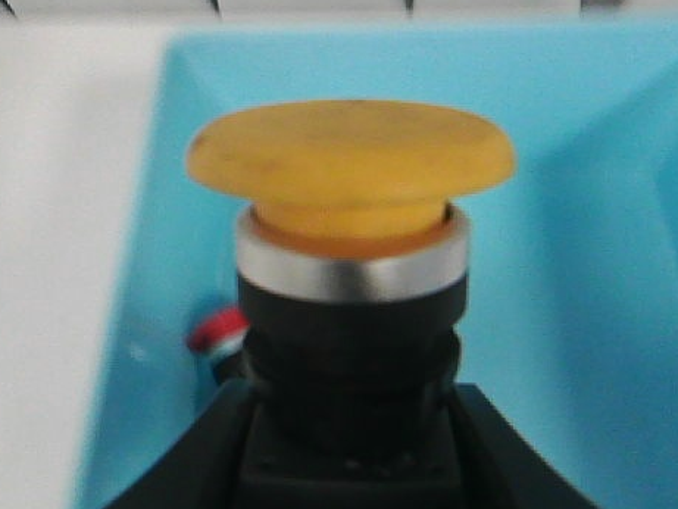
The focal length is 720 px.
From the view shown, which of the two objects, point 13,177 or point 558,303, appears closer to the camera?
point 558,303

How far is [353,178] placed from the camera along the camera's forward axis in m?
0.08

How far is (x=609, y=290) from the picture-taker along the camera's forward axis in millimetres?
338

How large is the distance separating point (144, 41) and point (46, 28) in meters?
0.06

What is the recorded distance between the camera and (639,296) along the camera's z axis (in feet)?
1.10

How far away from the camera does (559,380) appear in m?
0.32

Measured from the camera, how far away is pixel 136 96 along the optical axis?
0.42m

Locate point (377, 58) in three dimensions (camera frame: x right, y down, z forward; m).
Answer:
(0.016, -0.083, 0.307)

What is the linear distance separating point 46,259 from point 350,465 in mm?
319

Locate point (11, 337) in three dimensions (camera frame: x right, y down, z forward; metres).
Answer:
(-0.156, 0.040, 0.350)

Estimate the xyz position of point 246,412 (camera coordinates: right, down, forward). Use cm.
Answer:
(-1.3, 2.2, 9.9)

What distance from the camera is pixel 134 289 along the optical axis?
260 millimetres

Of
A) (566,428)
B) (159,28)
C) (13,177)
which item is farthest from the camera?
(159,28)

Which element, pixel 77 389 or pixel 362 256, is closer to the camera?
pixel 362 256

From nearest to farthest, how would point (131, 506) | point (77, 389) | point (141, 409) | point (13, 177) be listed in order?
point (131, 506), point (141, 409), point (77, 389), point (13, 177)

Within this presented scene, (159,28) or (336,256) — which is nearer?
(336,256)

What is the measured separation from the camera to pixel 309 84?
0.32 metres

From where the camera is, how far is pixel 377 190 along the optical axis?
0.257 ft

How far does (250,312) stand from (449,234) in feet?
0.09

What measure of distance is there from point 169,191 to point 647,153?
0.743ft

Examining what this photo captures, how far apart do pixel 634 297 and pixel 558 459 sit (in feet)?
0.28

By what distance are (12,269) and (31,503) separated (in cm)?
11.7

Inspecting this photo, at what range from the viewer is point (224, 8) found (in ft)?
1.43
